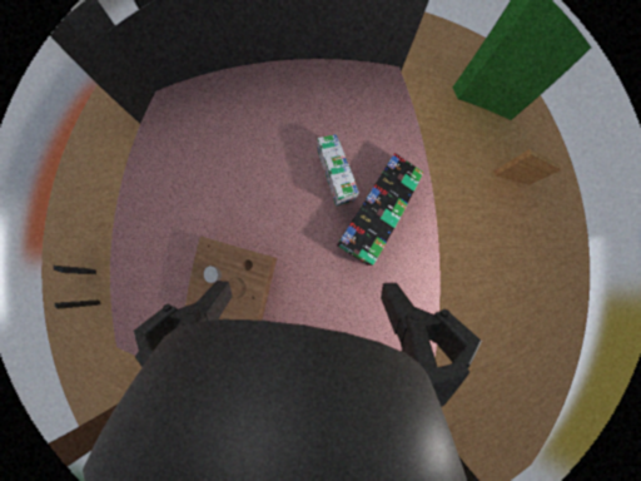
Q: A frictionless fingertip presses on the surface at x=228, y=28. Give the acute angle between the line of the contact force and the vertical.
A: 90°
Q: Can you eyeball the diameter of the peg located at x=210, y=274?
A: 1.0 in
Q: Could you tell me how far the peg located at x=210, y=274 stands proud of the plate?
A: 0.6 in
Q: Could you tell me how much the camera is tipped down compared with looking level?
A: 82°
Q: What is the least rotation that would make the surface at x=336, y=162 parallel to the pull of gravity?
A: 90°
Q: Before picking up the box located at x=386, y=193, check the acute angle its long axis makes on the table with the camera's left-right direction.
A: 57°
